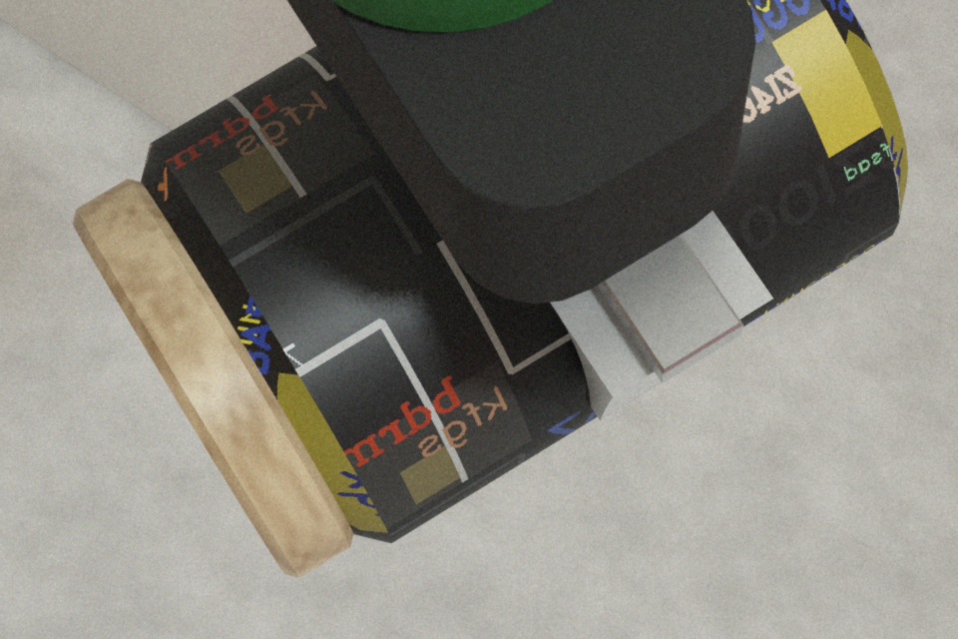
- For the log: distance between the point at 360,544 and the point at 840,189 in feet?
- Straight line: 4 feet.
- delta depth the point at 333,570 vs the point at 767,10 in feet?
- 4 feet farther.
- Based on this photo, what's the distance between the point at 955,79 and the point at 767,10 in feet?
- That's roughly 6 feet.
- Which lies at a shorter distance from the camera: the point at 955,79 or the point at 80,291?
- The nearer one is the point at 80,291.
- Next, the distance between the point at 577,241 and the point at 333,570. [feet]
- I'd say 5 feet.
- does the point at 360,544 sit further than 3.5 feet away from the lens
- Yes
